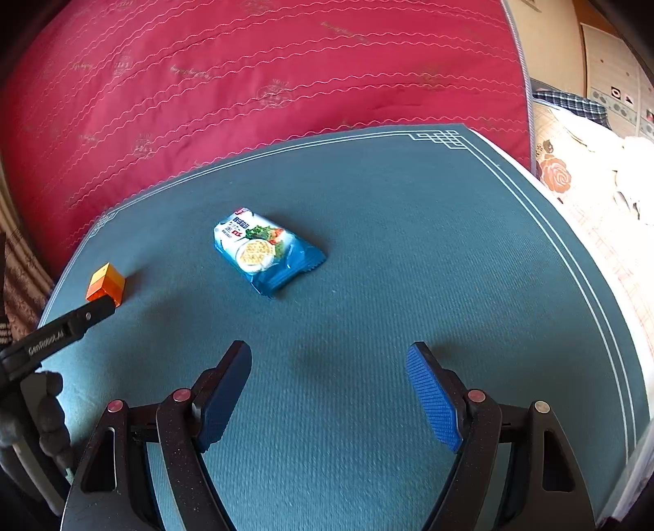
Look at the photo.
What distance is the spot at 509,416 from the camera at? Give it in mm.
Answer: 60 mm
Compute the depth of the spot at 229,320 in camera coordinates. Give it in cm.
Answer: 16.2 cm
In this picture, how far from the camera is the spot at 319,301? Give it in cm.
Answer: 16.0 cm
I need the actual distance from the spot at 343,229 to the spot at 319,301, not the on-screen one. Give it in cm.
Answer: 6.8 cm
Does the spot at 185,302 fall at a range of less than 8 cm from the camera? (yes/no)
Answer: no
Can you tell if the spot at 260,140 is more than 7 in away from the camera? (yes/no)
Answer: yes
